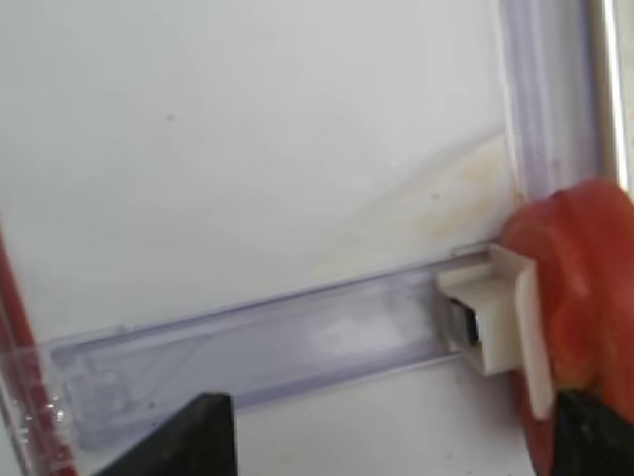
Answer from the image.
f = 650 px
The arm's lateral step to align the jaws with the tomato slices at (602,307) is 51 millimetres right.
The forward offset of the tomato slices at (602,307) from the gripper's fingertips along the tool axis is 42 millimetres.
